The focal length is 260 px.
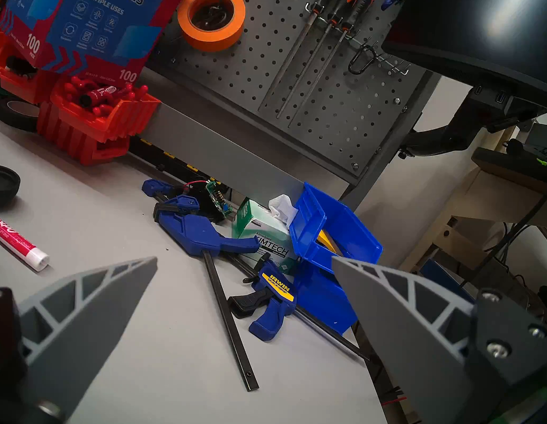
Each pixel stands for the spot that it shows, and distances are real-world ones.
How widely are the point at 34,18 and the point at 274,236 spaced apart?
48.0cm

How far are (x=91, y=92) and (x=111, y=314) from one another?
357 mm

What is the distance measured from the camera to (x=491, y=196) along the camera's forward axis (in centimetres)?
56.9

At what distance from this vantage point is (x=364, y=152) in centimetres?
52.8

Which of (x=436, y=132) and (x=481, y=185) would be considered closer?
(x=436, y=132)

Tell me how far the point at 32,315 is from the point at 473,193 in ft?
2.638

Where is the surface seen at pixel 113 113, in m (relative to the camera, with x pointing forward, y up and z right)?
(0.309, 0.133, -0.216)

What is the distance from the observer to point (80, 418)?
13.8cm

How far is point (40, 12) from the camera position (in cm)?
21.2

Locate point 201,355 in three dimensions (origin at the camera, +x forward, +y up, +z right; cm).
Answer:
(25.0, -14.5, -7.0)

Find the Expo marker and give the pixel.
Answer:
(14, 238)

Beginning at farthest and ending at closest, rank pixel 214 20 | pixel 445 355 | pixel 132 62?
pixel 214 20 → pixel 132 62 → pixel 445 355

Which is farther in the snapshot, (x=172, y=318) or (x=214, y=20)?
(x=214, y=20)

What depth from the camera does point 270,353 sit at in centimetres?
30.6

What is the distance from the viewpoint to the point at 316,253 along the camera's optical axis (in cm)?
36.1

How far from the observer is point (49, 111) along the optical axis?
1.225 ft

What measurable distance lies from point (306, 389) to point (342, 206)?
329mm

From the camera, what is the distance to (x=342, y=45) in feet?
1.482
